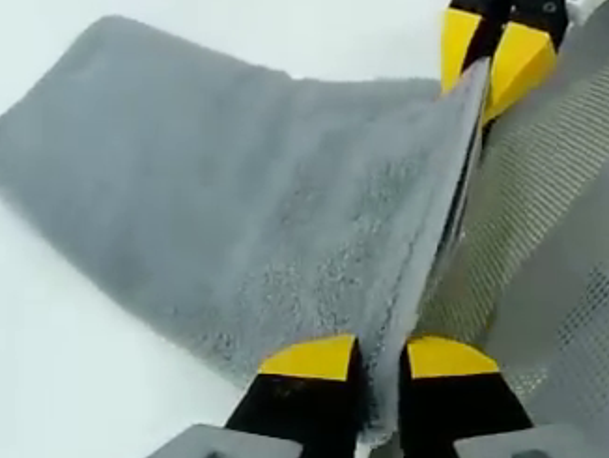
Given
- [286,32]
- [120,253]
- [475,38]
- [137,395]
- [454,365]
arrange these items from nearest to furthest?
[454,365]
[475,38]
[137,395]
[120,253]
[286,32]

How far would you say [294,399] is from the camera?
8.3 centimetres

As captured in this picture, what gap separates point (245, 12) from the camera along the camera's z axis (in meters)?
0.329

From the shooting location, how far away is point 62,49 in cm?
30.8

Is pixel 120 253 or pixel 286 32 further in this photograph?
pixel 286 32

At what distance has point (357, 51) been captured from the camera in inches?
11.97

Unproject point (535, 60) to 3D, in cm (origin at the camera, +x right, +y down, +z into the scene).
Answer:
(10.0, -7.2, 14.1)

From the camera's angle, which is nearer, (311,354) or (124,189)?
(311,354)

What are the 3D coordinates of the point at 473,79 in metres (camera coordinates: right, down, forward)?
(0.075, -0.067, 0.158)

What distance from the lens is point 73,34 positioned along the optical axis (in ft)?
1.042

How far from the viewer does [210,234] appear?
21.0cm

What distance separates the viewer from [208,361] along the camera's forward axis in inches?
7.70

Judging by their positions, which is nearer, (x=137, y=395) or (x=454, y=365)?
(x=454, y=365)

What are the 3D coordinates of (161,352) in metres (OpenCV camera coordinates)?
(-0.079, 0.068, 0.198)

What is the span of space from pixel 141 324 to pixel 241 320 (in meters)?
0.068

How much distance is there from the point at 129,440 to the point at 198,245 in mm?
116

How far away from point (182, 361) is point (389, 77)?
0.810 ft

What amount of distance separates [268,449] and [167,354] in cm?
15.3

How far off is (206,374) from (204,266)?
0.185ft

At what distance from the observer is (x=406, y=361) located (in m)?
0.097

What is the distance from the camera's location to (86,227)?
0.212m

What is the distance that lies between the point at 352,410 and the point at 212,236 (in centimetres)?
14.6

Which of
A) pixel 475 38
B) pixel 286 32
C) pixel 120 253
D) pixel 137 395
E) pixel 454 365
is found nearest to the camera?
pixel 454 365
